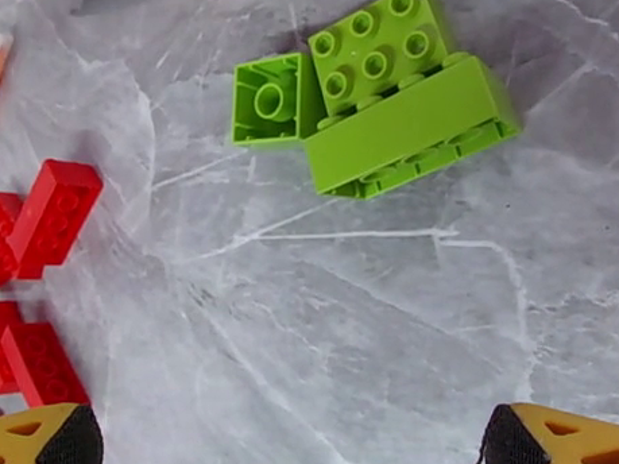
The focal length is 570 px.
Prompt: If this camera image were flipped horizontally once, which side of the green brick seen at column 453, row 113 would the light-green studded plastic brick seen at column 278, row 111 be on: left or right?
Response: right

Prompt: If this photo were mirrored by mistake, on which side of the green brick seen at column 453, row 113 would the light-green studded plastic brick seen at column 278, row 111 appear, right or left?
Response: right

